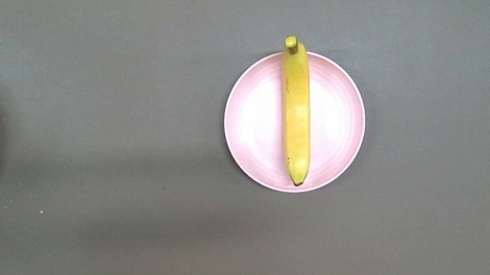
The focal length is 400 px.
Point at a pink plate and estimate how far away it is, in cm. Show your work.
Position in the image: (254, 109)
Edges: (224, 124), (364, 120)
Apparent span = √((364 − 224)² + (124 − 120)²) = 140 px
Actual span ≈ 19.6 cm
Distance = focal length × actual span / apparent span = 400 × 19.6 / 140 = 56.0 cm
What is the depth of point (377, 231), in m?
0.614
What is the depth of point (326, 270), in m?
0.624
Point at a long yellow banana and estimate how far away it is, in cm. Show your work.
Position in the image: (296, 60)
Edges: (294, 36), (299, 184)
Apparent span = √((299 − 294)² + (184 − 36)²) = 148 px
Actual span ≈ 19.1 cm
Distance = focal length × actual span / apparent span = 400 × 19.1 / 148 = 51.6 cm
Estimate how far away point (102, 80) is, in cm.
57.0
